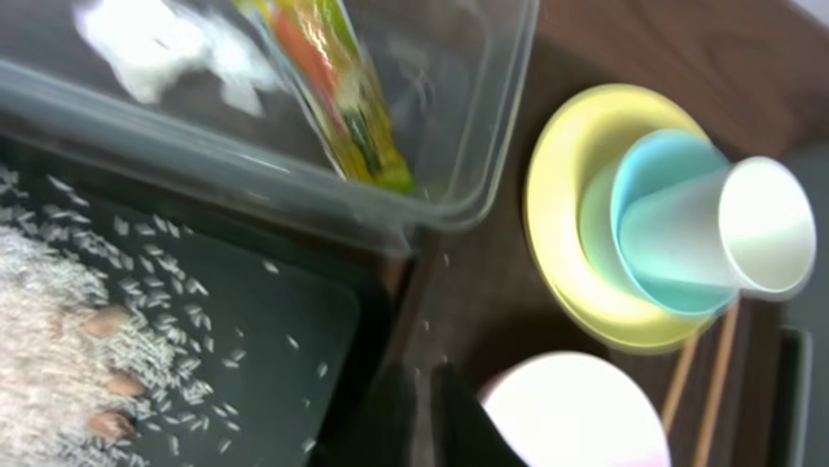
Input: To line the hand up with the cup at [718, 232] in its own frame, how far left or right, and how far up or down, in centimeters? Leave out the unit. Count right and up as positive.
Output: [15.6, -2.2]
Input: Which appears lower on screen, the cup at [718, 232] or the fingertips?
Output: the fingertips
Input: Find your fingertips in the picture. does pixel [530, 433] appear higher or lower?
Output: lower
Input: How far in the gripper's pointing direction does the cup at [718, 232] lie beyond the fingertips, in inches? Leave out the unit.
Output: 4.9
